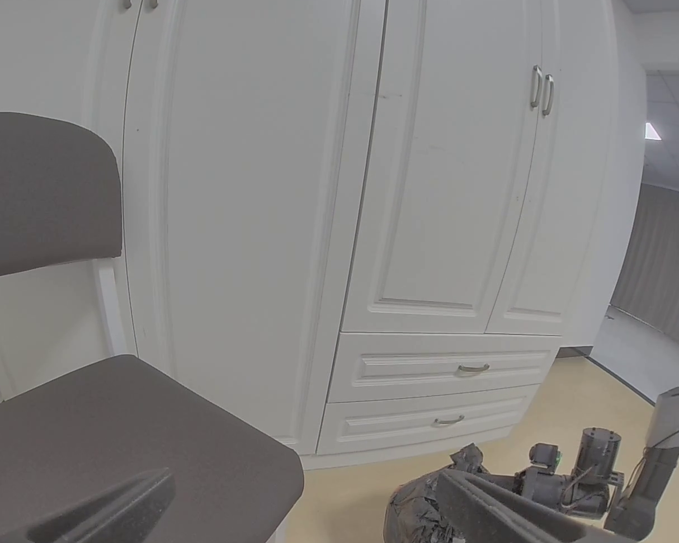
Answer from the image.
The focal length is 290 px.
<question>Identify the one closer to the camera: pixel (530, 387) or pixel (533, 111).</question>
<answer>pixel (533, 111)</answer>
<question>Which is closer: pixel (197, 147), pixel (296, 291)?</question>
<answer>pixel (197, 147)</answer>
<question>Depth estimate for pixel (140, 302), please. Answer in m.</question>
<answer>0.440</answer>
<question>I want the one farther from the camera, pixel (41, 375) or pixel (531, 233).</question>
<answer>pixel (531, 233)</answer>
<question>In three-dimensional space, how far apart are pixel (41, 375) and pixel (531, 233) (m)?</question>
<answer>1.154</answer>
